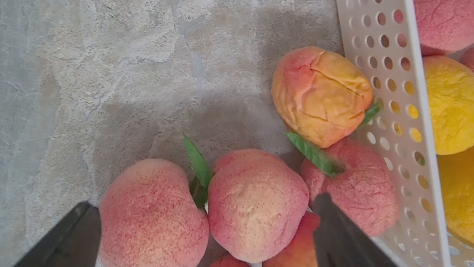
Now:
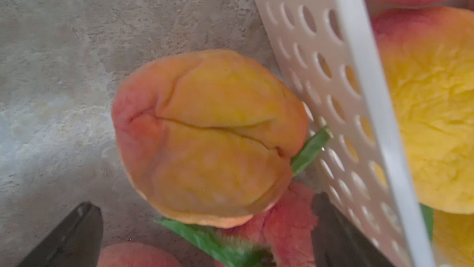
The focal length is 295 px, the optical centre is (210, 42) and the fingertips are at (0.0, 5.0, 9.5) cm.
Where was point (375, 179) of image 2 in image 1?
[410, 113]
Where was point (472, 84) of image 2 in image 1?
[453, 81]
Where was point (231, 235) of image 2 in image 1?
[323, 151]
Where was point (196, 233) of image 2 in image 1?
[306, 143]
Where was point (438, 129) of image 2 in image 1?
[439, 98]
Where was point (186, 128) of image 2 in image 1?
[324, 75]
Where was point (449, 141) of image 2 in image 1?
[443, 104]
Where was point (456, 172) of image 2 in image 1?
[445, 121]
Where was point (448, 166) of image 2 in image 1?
[442, 119]
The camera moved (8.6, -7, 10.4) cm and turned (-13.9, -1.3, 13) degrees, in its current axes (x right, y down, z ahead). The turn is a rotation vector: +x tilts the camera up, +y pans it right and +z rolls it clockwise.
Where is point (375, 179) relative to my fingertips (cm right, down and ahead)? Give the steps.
Same point in image 1: (410, 113)
Lens distortion: small
Corrected for the turn = (410, 113) rotated by (13.9, 1.3, -13) degrees = (421, -6)
Shift in y = -6 - 179 = -185 px
Pixels from centre = -6 - 42 = -48 px
Depth = (focal length · move down - pixels from centre · move ahead) / shift = (295 · (-7) - (-48) · 10.4) / (-185) = (-2065 - (-499.2)) / (-185) = -1565.8 / (-185) = 8.5 cm
Right of the camera ≈ 4.7 cm
Down from the camera ≈ 3.6 cm
From the fingertips = (right, down, depth) - fingertips = (4.7, 3.6, 8.5) - (0.0, 5.0, 9.5) = (4.7, -1.4, -1.0) cm
Would closing now pinch that exact spot? maybe
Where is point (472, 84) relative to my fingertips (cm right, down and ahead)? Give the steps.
Same point in image 1: (453, 81)
Lens distortion: small
Corrected for the turn = (453, 81) rotated by (13.9, 1.3, -13) degrees = (464, -49)
Shift in y = -49 - 84 = -133 px
Pixels from centre = -49 - 42 = -91 px
Depth = (focal length · move down - pixels from centre · move ahead) / shift = (295 · (-7) - (-91) · 10.4) / (-133) = (-2065 - (-946.4)) / (-133) = -1118.6 / (-133) = 8.4 cm
Right of the camera = (x - centre x) · depth / focal length = (472 - 210) · 8.4 / 295 = 7.5 cm
Down from the camera = (y - centre y) · depth / focal length = (84 - 42) · 8.4 / 295 = 1.2 cm
From the fingertips = (right, down, depth) - fingertips = (7.5, 1.2, 8.4) - (0.0, 5.0, 9.5) = (7.5, -3.8, -1.1) cm
Would closing now pinch that exact spot? no
